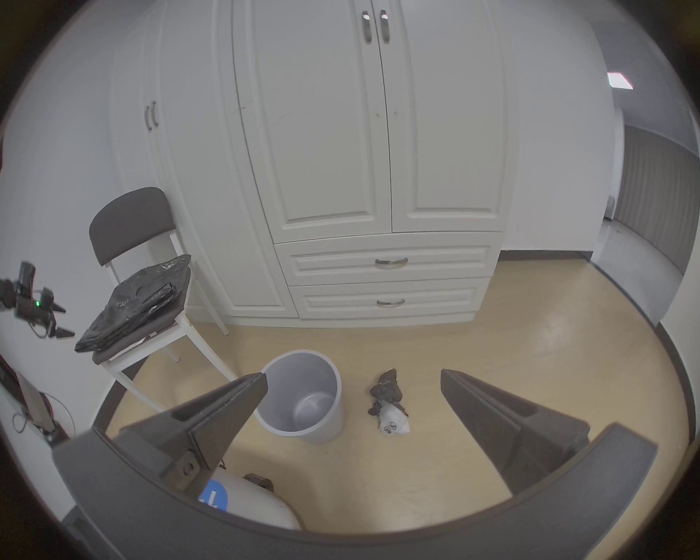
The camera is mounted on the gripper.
[INFO] camera range to point (x=448, y=298): 706 millimetres
[INFO] point (x=249, y=340) range from camera: 850 millimetres
[INFO] depth separation point (x=400, y=150) to point (x=246, y=314): 432 millimetres
[INFO] nearer the camera, point (x=416, y=170) or point (x=373, y=268): point (x=416, y=170)
[INFO] camera depth of point (x=249, y=289): 762 millimetres
[INFO] Euclidean point (x=249, y=289)–point (x=373, y=268): 535 millimetres
[INFO] spatial distance point (x=246, y=314) to point (x=448, y=298): 930 millimetres
